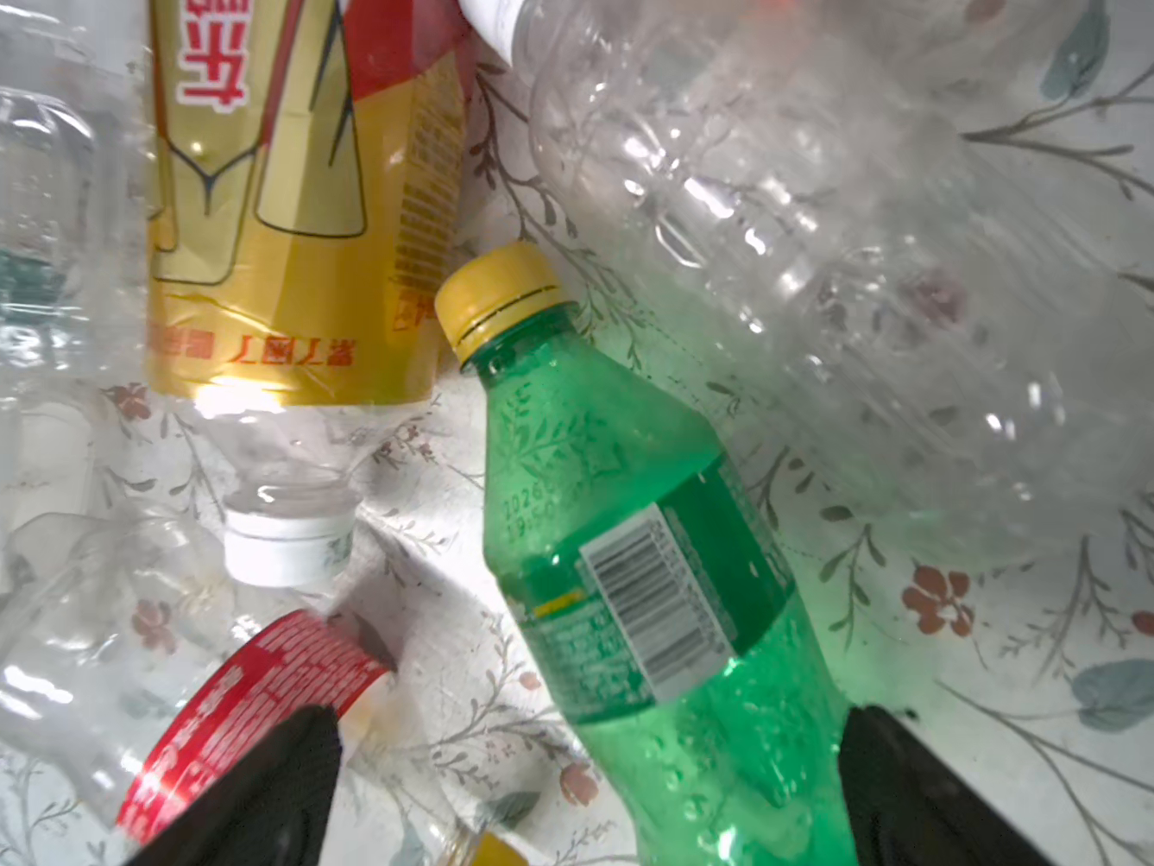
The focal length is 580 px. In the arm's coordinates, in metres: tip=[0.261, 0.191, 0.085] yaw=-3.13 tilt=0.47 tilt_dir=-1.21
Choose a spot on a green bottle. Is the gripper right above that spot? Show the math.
Green bottle: pixel (645, 565)
Where the gripper would land: (600, 687)
Error right in the image ≈ 0.008 m
Error up in the image ≈ 0.022 m
Image right, in the arm's axes = (cos(yaw), sin(yaw)) = (cos(-3.13), sin(-3.13)) = (-1.000, -0.012)
Image up, in the arm's axes = (-sin(yaw), cos(yaw)) = (0.012, -1.000)
Move = error right × image right + error up × image up = 0.008 × (-1.000, -0.012) + 0.022 × (0.012, -1.000) = (-0.008, -0.022) m
Goal = tip + move = (0.261, 0.191) + (-0.008, -0.022) = (0.253, 0.169) m
Length of the move = √((-0.008)² + (-0.022)²) = 0.023 m
Lined up (within 0.02 m)? 0.023 ≥ 0.02, so no
